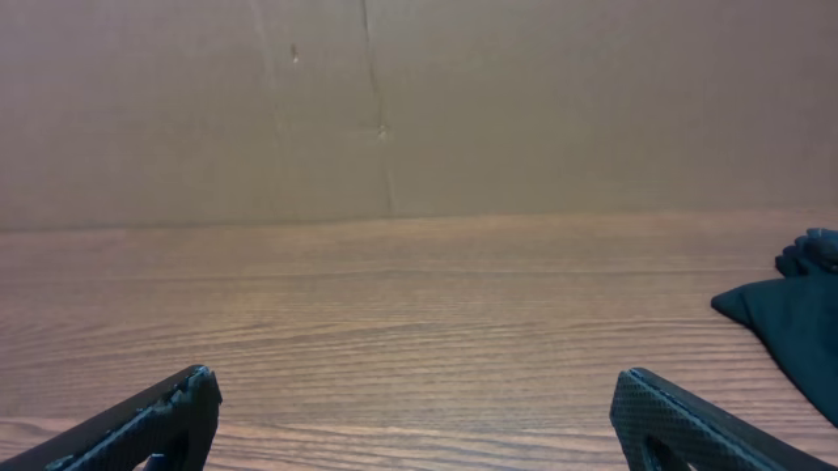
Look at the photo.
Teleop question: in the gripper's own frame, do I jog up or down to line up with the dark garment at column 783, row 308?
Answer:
down
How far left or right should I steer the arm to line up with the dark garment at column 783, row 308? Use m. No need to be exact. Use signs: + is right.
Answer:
0.31
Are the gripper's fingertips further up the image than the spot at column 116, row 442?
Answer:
yes
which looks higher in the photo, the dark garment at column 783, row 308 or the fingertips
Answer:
the dark garment at column 783, row 308
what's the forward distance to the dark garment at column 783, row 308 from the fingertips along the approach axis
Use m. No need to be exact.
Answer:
0.23
